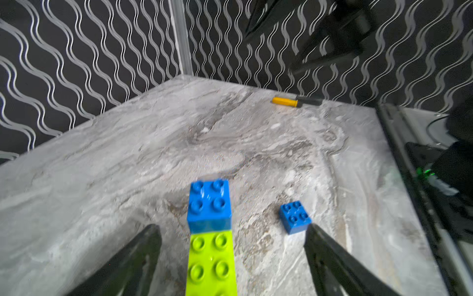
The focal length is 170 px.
Which is safer from a crop that removes the bottom part of the photo, the long lime green brick near (211,268) or the blue brick near (209,212)?
(A) the blue brick (B) the long lime green brick
Answer: (A) the blue brick
If this picture were rotated 90 degrees clockwise, which of the long lime green brick near (211,268) or the blue brick near (209,212) would be further left?
(A) the blue brick (B) the long lime green brick
Answer: (B) the long lime green brick
